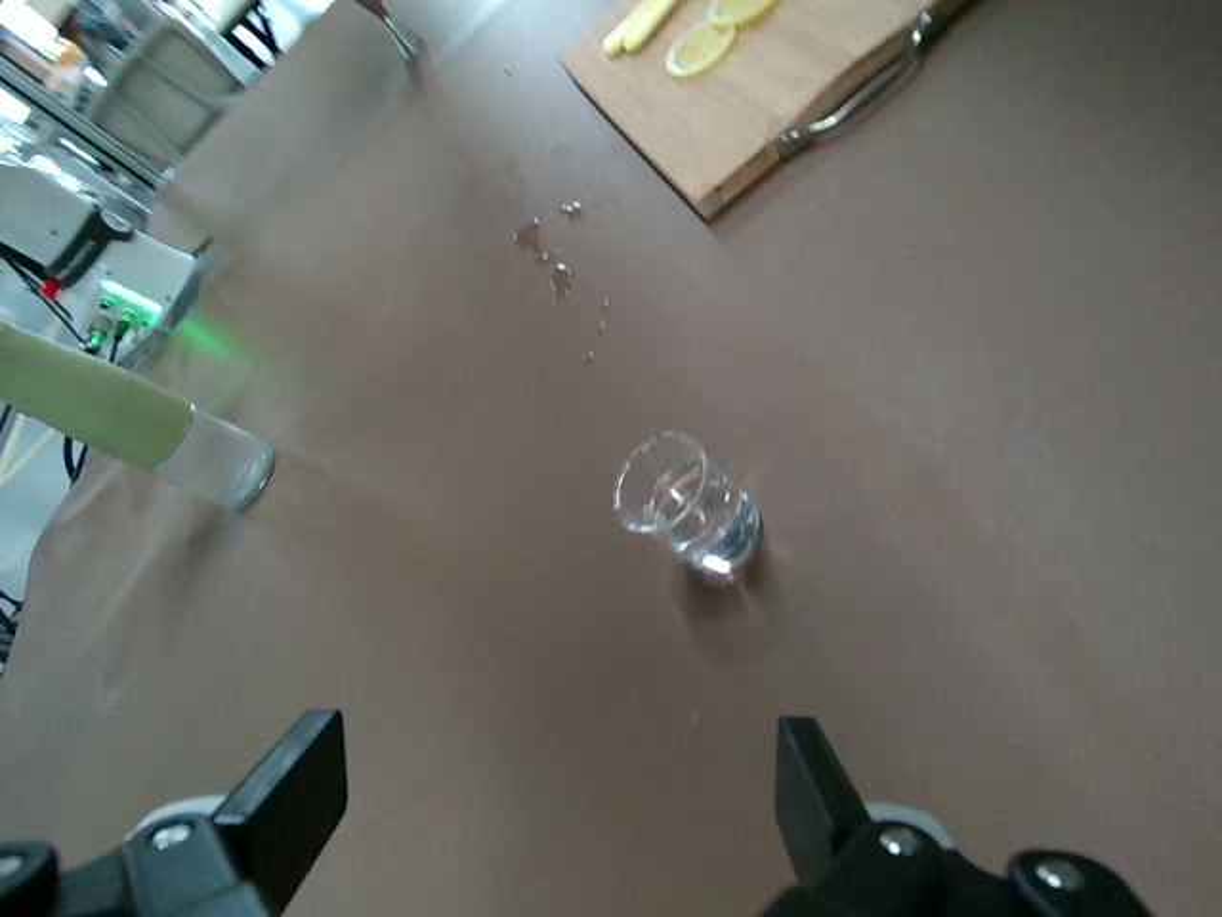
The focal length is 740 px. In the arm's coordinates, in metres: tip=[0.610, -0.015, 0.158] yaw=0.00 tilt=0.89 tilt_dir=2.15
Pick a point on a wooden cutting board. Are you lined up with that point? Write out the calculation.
Wooden cutting board: pixel (804, 79)
Where the gripper would land if lowered straight down: (835, 819)
Error right in the picture ≈ 0.067 m (as if seen from straight overhead; perspective puts the point's pixel left of the landing spot)
Error up in the picture ≈ 0.418 m
Picture right, in the arm's axes = (cos(yaw), sin(yaw)) = (cos(0.00), sin(0.00)) = (1.000, 0.000)
Picture up, in the arm's axes = (-sin(yaw), cos(yaw)) = (0.000, 1.000)
Move = error right × picture right + error up × picture up = 0.067 × (1.000, 0.000) + 0.418 × (0.000, 1.000) = (0.067, 0.418) m
Target = tip + move = (0.610, -0.015) + (0.067, 0.418) = (0.677, 0.403) m
Length of the move = √(0.067² + 0.418²) = 0.423 m
Lined up (within 0.02 m)? 0.423 ≥ 0.02, so no
